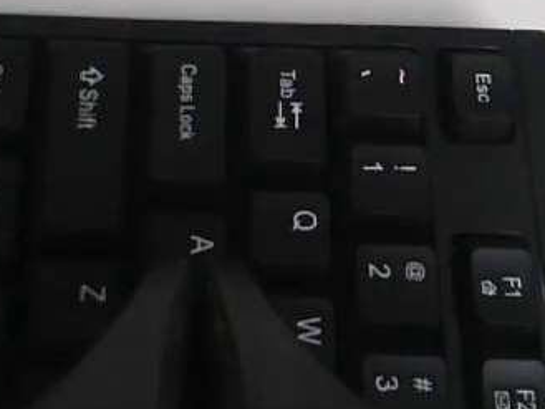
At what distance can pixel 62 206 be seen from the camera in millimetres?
145

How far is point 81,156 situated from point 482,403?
3.22 inches

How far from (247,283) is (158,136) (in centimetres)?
5.2

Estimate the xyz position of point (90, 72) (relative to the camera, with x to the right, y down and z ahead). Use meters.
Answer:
(-0.035, -0.025, 0.151)

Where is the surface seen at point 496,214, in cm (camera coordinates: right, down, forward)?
(4.1, 0.2, 15.9)

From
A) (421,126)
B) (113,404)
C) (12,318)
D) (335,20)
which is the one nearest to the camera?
(113,404)

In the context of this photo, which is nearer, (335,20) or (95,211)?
(95,211)

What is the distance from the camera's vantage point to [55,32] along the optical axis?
15.6cm

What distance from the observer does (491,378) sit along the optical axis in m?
0.148

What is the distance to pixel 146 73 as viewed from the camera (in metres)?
0.154

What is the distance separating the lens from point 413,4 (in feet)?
0.617

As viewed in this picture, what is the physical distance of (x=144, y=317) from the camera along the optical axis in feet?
0.311

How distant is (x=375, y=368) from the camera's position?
0.479ft

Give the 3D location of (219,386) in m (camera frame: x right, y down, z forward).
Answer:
(-0.006, 0.019, 0.087)

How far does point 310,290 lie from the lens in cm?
15.0

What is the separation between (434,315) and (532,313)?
0.018 metres

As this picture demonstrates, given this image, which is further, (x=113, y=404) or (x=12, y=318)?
(x=12, y=318)

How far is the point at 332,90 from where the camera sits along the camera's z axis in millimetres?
159

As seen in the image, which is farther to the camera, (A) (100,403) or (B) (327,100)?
(B) (327,100)

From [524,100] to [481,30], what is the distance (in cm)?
1.7

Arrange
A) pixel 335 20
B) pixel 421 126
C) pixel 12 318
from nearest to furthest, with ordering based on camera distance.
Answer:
pixel 12 318 → pixel 421 126 → pixel 335 20
